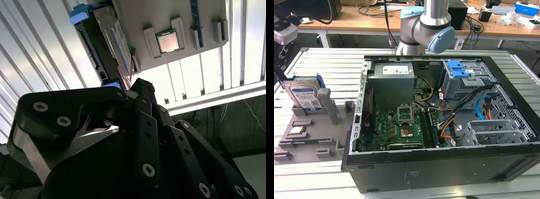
**Question:** So how far is the small square chip at (x=168, y=41) from point (x=46, y=48)?
**Answer:** 23.3 cm.

**Question:** What's the range from the camera to point (x=213, y=22)?
**Answer:** 27.0 cm.

**Question:** How far away from the viewer does the small square chip at (x=168, y=41) sit?
**Answer:** 28.5 cm.

**Question:** How far does point (x=45, y=142) lie from the point of view of this shot?
**Answer:** 6.9 cm.

**Question:** Tell me the distance between point (x=79, y=74) and point (x=53, y=180).
**Answer:** 31.4 cm.

**Question:** Please compare point (x=10, y=80) and point (x=53, y=180) and say which is nearer to the camera.
**Answer:** Point (x=53, y=180).

**Question:** How do point (x=79, y=74) and point (x=40, y=24) compare, which is closer to the camera?
**Answer:** Point (x=40, y=24).

